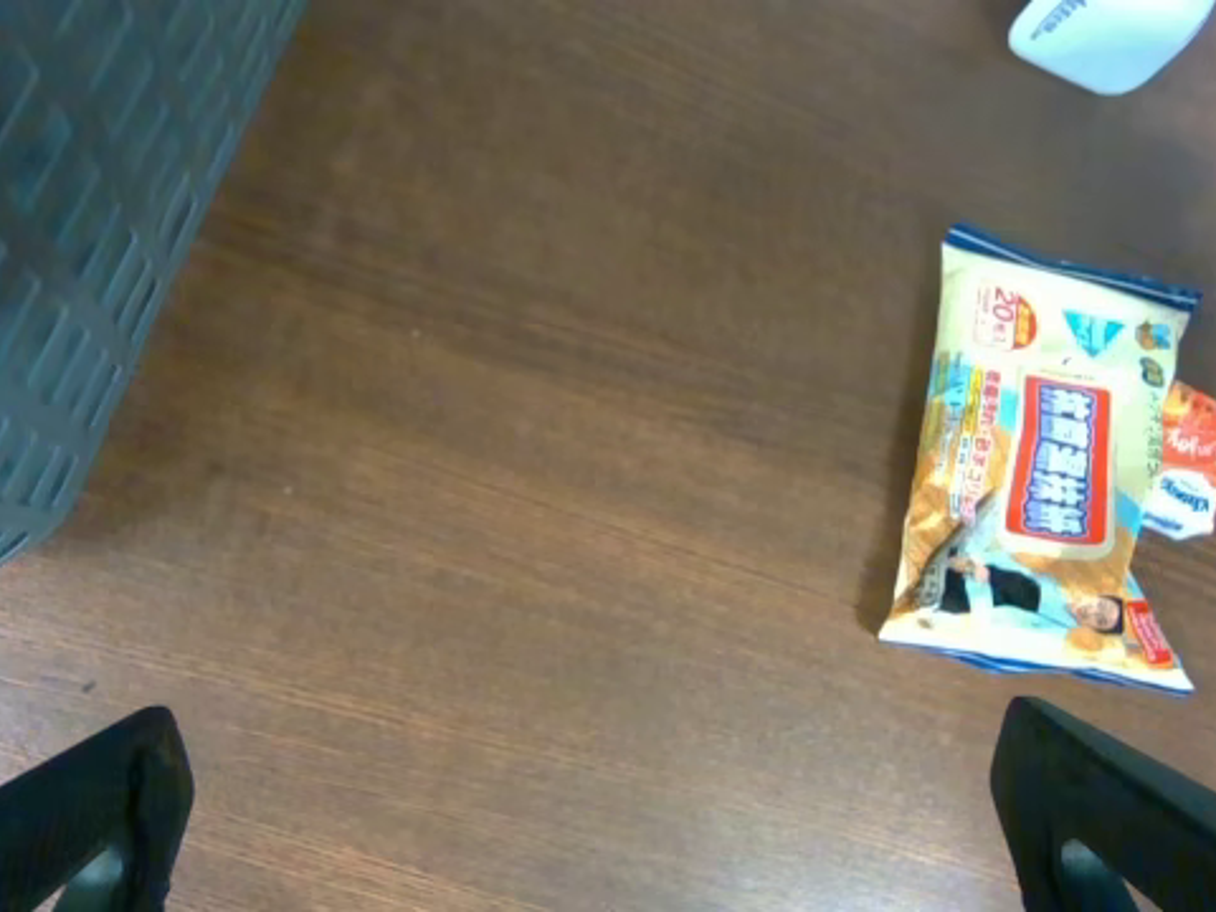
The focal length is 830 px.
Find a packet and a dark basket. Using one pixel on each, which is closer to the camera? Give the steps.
Packet: pixel (1019, 599), depth ≈ 38.1 cm
Dark basket: pixel (13, 127), depth ≈ 18.6 cm
Comparison: 18.6 < 38.1
Closer to the camera: dark basket
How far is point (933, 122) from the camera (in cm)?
46.7
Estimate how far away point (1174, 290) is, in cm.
43.8
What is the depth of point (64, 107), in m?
0.203
